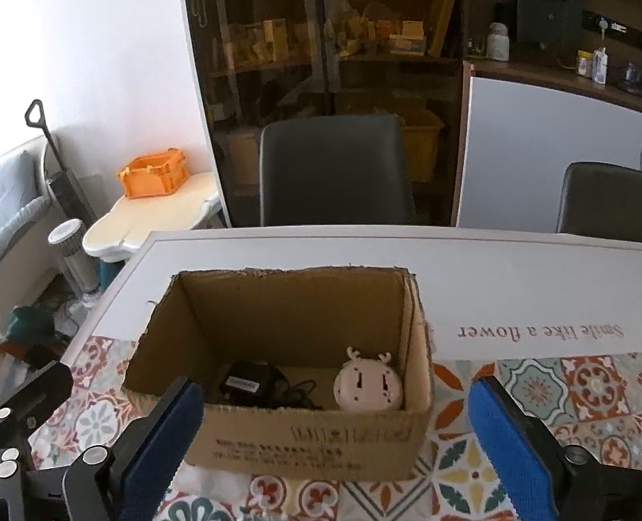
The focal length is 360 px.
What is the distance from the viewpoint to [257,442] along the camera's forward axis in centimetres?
24.7

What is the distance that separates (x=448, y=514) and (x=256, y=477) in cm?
19.6

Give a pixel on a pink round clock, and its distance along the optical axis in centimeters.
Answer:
[367, 385], 33.8 centimeters

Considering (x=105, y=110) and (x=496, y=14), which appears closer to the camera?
(x=496, y=14)

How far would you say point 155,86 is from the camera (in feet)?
4.534

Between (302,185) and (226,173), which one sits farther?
(226,173)

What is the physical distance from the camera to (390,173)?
89.1 cm

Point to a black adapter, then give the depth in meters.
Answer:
(246, 382), 0.356 meters

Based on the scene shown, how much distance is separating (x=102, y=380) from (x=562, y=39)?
5.397 feet

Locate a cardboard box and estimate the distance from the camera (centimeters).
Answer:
(307, 441), 23.5 centimeters

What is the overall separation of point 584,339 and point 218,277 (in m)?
0.482

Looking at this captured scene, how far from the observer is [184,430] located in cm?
9.5

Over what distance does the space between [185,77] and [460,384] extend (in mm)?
1563

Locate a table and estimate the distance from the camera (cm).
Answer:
(272, 246), 63.5 cm

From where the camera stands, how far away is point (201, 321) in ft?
1.235

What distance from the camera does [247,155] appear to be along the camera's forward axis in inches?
50.50

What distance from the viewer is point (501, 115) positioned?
86.4 centimetres

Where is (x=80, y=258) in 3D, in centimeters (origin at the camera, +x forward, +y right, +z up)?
(136.0, -109.5, 2.8)

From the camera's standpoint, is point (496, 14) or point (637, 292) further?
point (496, 14)

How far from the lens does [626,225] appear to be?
1.837 ft

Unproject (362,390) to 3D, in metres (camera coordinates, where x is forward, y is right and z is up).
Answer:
(0.333, 0.041, -0.128)
